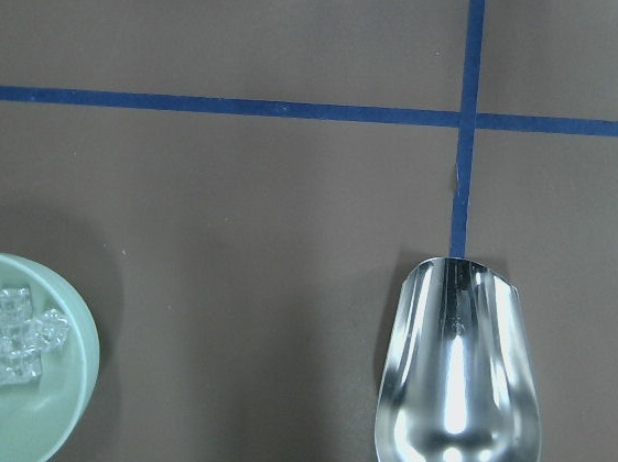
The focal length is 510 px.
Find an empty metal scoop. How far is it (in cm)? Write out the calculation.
Pixel: (458, 375)
Opposite edges: (386, 359), (529, 359)
Size in pixels = 529 - 386 = 143 px
Actual size: about 8.8 cm
Depth = focal length * actual size / size in pixels = 510 * 8.8 / 143 = 31.4 cm
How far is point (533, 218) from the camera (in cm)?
32.9
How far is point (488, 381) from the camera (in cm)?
30.7
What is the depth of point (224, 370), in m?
0.341
